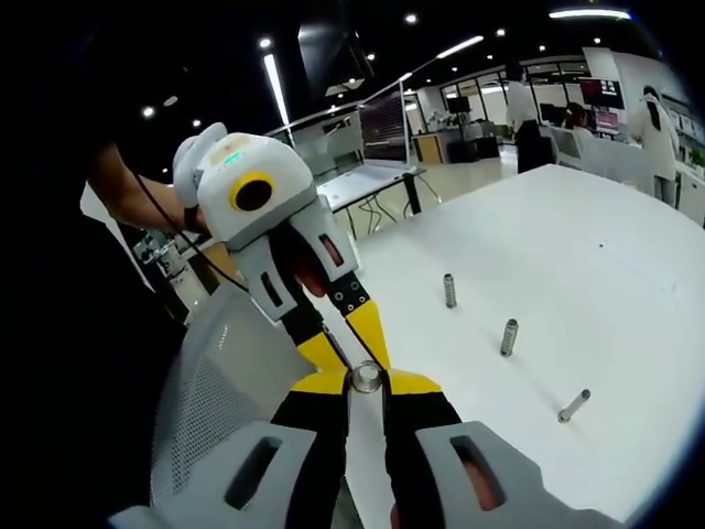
the spring at [366, 379] z distance from camera = 12 cm.
relative depth the spot at [206, 289] wrt the spot at [248, 147] = 193 cm.
depth of the spot at [452, 311] = 33 cm.
